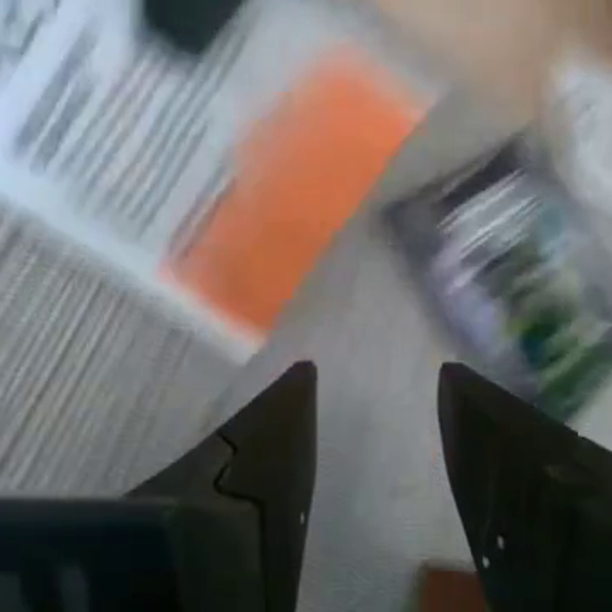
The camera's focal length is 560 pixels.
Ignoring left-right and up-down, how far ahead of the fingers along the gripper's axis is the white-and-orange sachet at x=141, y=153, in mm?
Something like 26 millimetres.

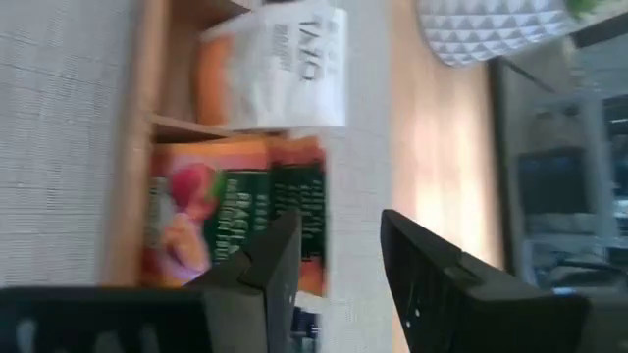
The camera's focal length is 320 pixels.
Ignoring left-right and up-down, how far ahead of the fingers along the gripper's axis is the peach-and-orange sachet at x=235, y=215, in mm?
Something like 28 millimetres.

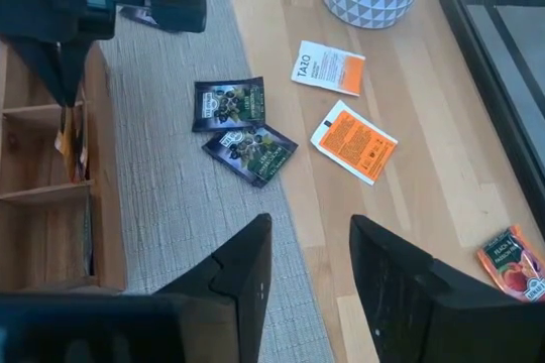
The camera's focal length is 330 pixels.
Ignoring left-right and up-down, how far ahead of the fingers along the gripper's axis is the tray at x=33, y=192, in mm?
Something like 132 millimetres.

